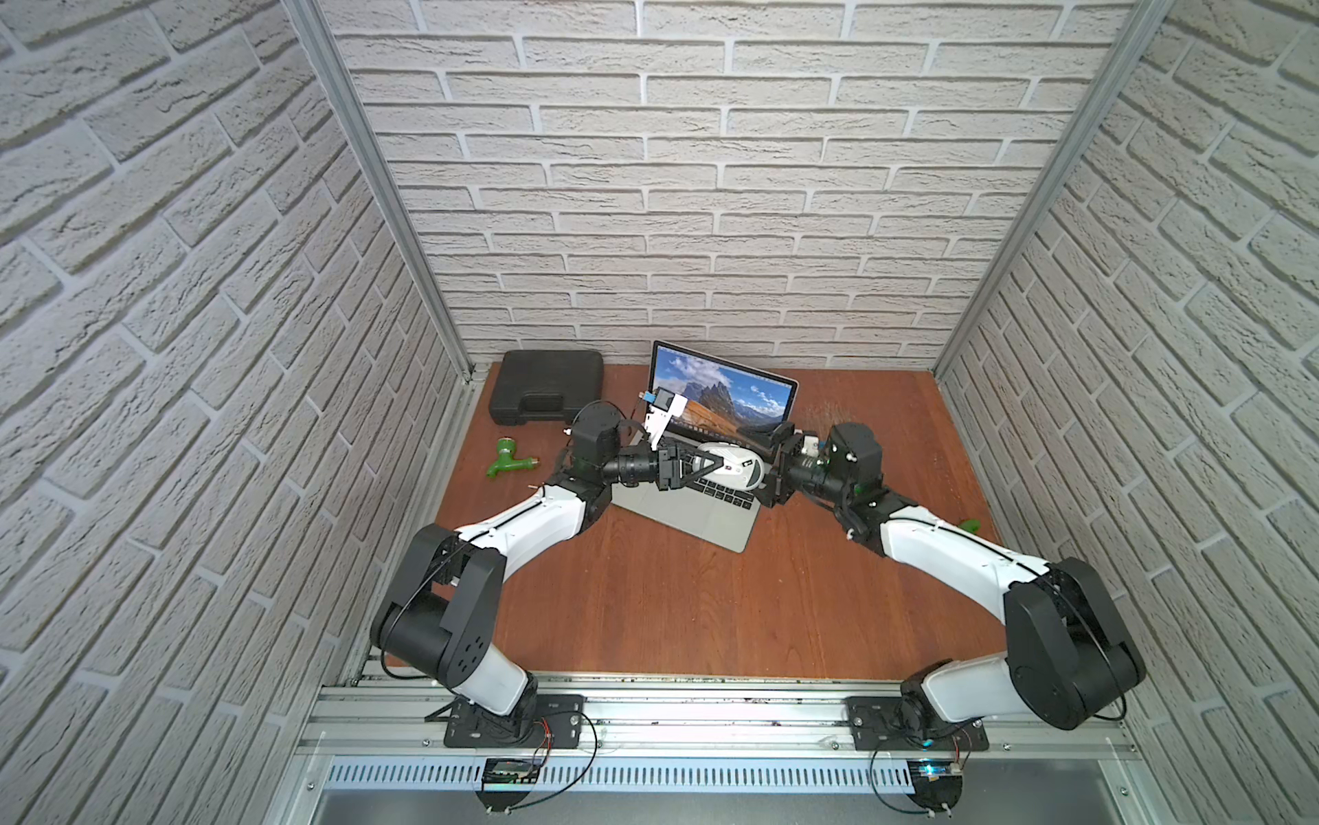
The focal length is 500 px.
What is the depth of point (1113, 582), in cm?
77.1
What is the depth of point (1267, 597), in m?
0.569
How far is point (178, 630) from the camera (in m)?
0.548
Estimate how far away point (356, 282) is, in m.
0.844
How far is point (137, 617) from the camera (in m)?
0.506
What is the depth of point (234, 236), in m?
0.603
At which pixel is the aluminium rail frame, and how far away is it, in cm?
(702, 735), 75.2 cm
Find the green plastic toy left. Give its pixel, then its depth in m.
(507, 460), 1.043 m
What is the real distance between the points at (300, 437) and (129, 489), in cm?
23.1
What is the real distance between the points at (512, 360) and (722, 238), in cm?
55.7
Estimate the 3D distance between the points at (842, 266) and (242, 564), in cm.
111.5
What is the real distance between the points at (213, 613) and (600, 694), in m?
0.519
